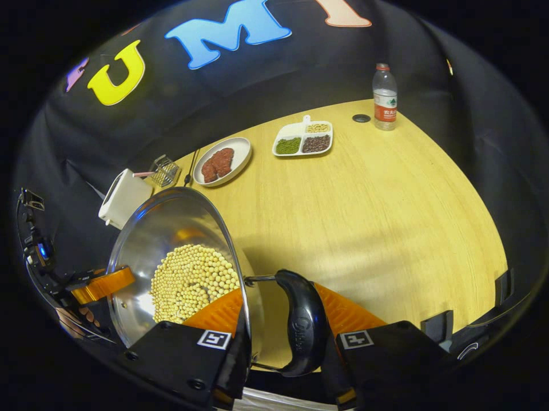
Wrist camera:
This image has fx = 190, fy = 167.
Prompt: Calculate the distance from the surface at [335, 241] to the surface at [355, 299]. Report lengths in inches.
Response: 4.5 inches.

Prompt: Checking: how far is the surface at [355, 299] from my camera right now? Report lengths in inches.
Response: 8.6 inches.

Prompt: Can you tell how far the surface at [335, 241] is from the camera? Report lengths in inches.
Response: 11.4 inches.

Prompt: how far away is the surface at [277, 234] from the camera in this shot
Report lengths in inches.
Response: 13.4 inches.

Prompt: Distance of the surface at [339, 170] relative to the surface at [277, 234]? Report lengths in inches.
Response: 8.0 inches.

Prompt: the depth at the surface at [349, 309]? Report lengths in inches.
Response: 3.3 inches.

